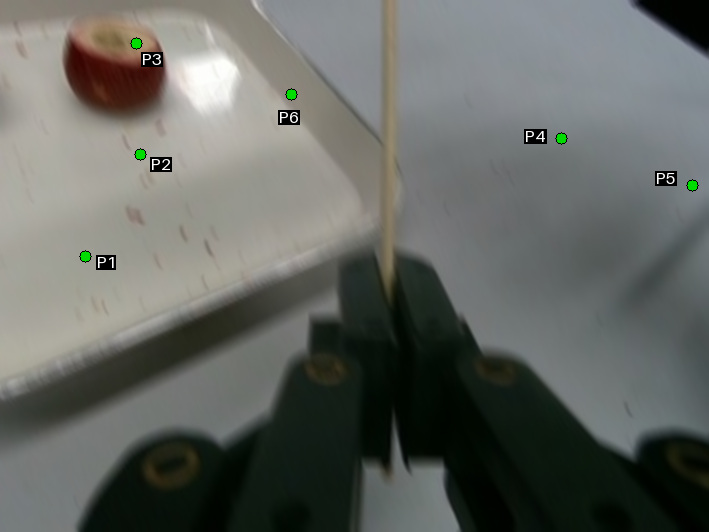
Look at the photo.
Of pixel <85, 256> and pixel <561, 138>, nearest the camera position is pixel <85, 256>.
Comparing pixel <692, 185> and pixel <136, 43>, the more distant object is pixel <692, 185>.
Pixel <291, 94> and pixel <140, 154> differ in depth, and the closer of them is pixel <140, 154>.
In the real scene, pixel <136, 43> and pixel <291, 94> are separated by 5.8 centimetres, point to point.
